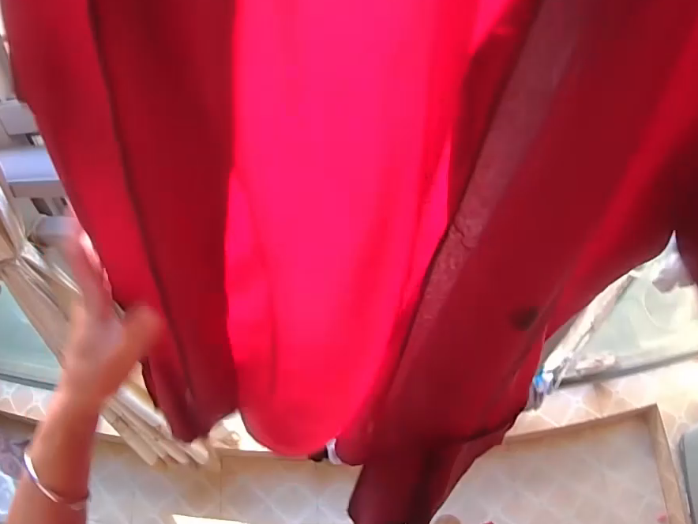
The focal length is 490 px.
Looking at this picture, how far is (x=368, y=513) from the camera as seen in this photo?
382 mm

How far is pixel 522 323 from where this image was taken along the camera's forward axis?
0.230 m

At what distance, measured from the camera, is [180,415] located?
411mm

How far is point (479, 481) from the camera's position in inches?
51.57

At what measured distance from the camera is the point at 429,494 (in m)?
0.359

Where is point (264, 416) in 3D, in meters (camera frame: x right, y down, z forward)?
(-0.077, 0.141, 0.421)

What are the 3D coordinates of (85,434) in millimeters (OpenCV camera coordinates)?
(-190, 132, 301)

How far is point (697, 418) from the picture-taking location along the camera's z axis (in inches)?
49.65

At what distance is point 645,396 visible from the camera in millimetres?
1304

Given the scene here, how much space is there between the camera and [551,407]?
1323mm

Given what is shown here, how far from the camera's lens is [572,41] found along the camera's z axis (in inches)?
5.62
